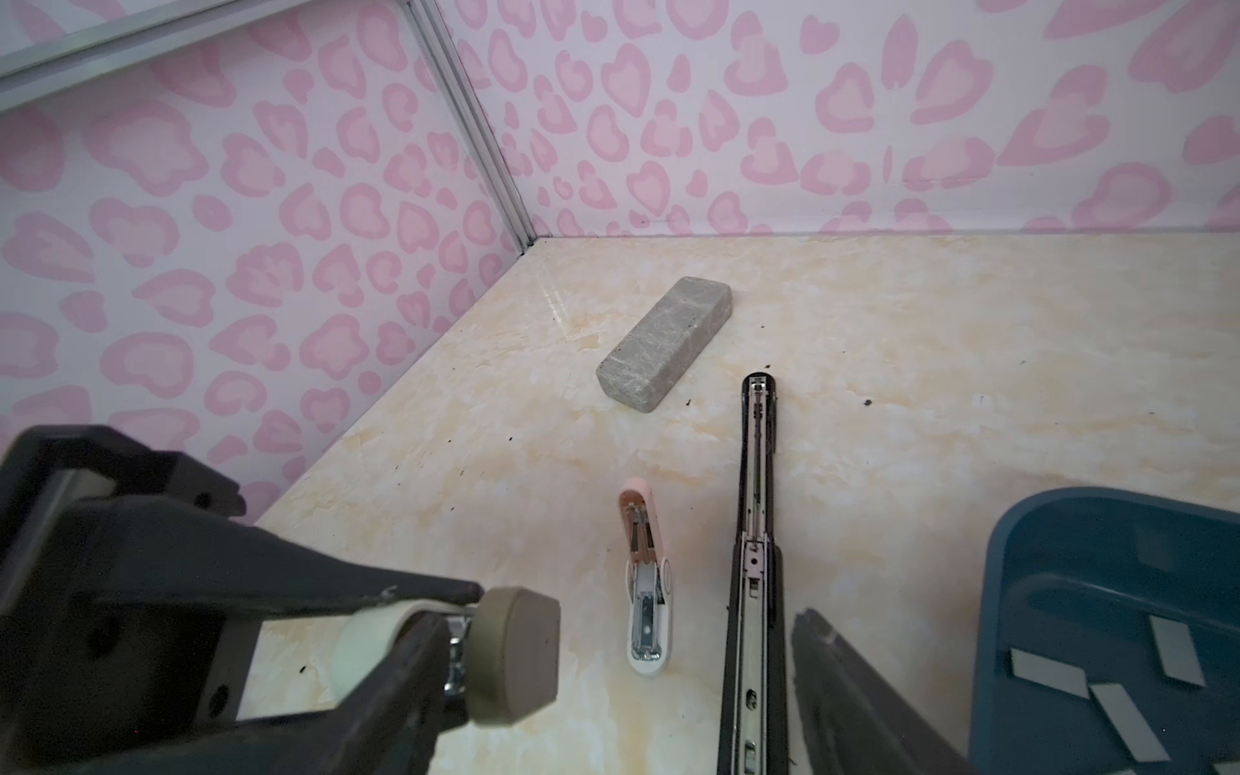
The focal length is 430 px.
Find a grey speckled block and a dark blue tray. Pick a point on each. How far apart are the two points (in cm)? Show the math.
Grey speckled block: pixel (651, 356), depth ≈ 42.0 cm
Dark blue tray: pixel (1100, 558), depth ≈ 22.0 cm
Difference across the image ≈ 23.8 cm
Depth difference = 42.0 - 22.0 = 20.0 cm
Distance = √(difference across the image² + depth difference²) = √(23.8² + 20.0²) = 31.1 cm
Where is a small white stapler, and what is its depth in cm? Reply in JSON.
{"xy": [648, 571], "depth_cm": 29.9}
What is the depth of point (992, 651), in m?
0.18
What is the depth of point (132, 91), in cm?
43.9
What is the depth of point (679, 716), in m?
0.26
